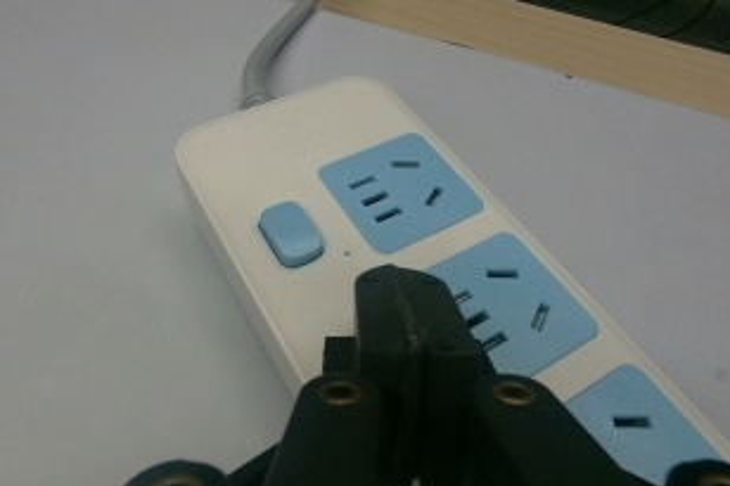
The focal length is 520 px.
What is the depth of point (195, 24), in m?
0.230
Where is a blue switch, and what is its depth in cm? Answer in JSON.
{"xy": [290, 231], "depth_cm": 12.6}
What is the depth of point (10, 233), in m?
0.162
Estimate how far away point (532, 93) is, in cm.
21.3
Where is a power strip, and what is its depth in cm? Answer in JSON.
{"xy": [330, 193], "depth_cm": 13.6}
